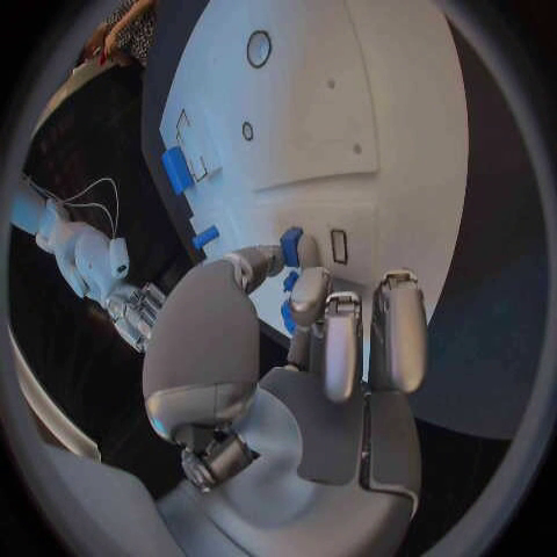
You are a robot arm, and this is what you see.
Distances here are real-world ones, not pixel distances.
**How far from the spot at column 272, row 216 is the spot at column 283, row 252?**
3.6 centimeters

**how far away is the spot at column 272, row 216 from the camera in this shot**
14.2 centimeters

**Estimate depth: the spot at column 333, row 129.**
6.9 centimeters

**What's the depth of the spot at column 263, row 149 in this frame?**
10.2 centimeters

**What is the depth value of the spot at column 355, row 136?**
6.4 centimeters

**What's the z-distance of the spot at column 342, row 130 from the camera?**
6.6 centimeters

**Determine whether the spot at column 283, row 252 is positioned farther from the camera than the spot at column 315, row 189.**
Yes

